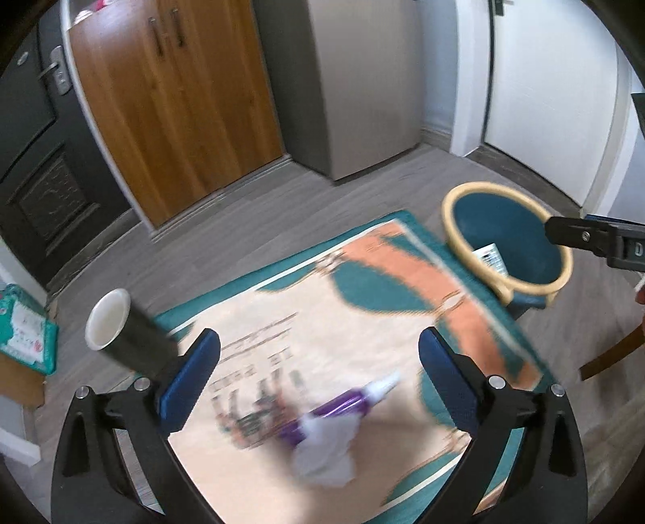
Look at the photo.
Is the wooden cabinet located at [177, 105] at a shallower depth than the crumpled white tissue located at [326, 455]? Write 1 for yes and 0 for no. 0
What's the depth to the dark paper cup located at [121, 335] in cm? 19.2 cm.
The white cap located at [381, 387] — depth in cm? 22.2 cm.
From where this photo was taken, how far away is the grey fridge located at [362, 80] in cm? 64.7 cm.
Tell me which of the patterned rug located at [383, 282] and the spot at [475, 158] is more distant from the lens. The spot at [475, 158].
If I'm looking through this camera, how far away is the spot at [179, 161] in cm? 68.4 cm.
